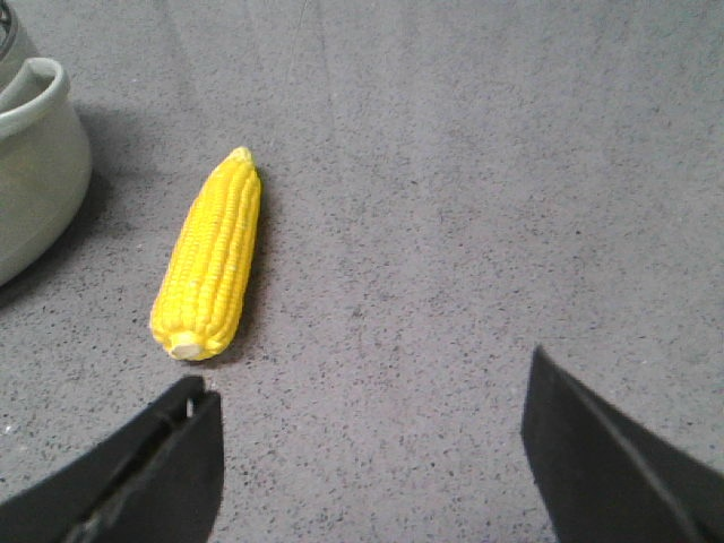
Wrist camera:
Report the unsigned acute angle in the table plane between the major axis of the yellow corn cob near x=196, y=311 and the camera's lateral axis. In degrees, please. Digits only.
87
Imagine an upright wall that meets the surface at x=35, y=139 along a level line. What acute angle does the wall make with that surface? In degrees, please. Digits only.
6
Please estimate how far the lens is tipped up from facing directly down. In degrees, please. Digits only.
40
